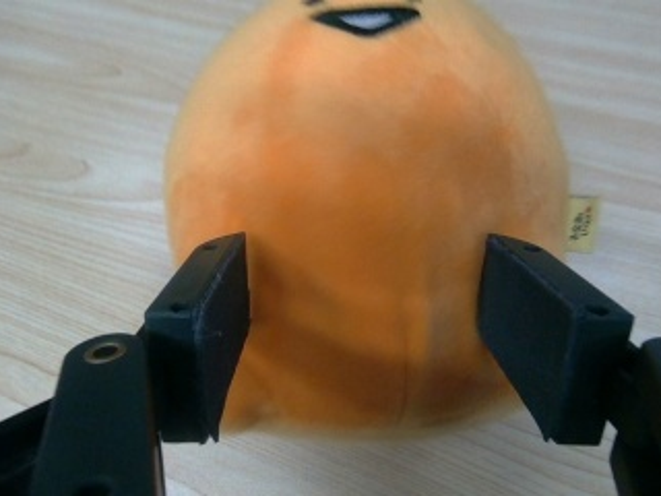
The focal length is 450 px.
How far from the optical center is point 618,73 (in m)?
0.22

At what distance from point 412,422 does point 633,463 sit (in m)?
0.10

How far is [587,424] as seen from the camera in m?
0.07

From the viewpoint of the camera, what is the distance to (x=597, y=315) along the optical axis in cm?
7.3

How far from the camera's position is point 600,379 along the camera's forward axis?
0.240ft

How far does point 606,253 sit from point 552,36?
122 mm

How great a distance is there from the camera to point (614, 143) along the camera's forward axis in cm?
20.9

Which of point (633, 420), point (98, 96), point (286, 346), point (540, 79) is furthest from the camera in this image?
point (98, 96)

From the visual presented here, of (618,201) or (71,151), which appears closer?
(618,201)

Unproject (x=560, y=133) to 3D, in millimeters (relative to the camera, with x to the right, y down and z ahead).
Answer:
(109, -54, 214)

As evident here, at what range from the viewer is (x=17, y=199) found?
8.98 inches

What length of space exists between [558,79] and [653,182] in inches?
2.65

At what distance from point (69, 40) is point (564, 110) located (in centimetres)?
28.5

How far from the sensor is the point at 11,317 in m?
0.20

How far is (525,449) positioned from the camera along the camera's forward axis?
0.17 metres

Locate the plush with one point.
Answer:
(368,207)

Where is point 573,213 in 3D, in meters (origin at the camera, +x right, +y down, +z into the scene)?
(0.106, -0.015, 0.198)

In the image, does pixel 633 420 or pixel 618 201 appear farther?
pixel 618 201
